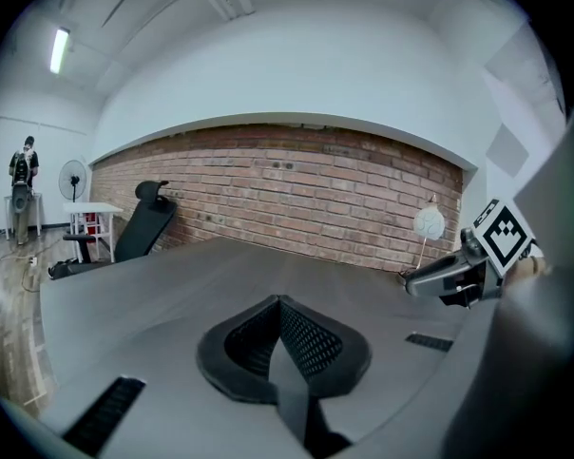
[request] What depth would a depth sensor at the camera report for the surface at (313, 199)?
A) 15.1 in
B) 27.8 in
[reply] B)
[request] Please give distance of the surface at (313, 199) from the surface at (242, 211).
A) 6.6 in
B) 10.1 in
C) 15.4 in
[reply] C)
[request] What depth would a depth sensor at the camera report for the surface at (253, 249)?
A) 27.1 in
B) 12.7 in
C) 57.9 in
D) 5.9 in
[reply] A)
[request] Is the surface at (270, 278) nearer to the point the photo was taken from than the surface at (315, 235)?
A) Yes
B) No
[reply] A)
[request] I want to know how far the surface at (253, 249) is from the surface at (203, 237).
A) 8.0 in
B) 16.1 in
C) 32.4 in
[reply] B)
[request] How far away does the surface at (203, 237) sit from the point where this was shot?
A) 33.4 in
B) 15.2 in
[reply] A)
